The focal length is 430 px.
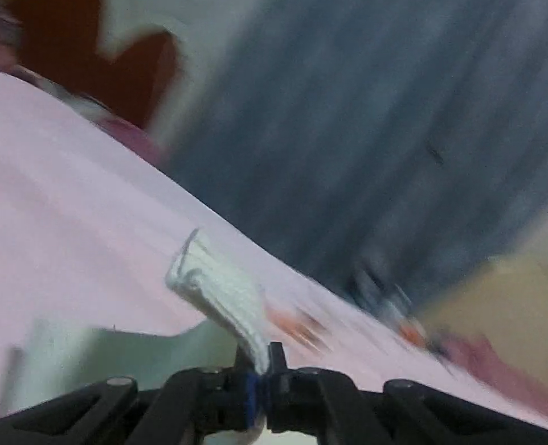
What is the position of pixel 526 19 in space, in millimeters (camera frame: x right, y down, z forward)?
(962, -791, 1275)

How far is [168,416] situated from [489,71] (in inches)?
64.13

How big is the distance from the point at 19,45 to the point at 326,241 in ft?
4.927

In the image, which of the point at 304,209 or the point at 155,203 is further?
the point at 304,209

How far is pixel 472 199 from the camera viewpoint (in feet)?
4.872

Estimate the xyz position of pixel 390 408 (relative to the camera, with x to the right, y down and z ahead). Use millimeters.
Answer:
(27, 42, 87)

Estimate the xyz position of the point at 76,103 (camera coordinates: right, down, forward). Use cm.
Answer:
(-70.6, -43.9, 137.2)

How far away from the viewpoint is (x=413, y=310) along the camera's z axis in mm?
1566

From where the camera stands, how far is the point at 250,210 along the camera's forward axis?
155.1 cm

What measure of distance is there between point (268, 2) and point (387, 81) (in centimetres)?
50.6

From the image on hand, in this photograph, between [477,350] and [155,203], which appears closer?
[155,203]

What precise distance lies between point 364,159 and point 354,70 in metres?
0.317

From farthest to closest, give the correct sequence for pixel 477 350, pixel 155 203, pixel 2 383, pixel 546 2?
pixel 477 350 → pixel 546 2 → pixel 155 203 → pixel 2 383

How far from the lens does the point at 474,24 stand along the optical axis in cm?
130.7

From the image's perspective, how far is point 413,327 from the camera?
5.114 feet

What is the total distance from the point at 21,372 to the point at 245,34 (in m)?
1.426

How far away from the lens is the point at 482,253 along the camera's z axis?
5.014 feet

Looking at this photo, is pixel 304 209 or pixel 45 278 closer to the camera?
pixel 45 278

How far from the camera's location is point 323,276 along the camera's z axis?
1591mm

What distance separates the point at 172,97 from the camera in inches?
58.72

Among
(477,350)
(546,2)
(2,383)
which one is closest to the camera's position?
(2,383)

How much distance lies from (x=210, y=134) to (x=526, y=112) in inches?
47.45

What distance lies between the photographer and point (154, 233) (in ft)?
1.345
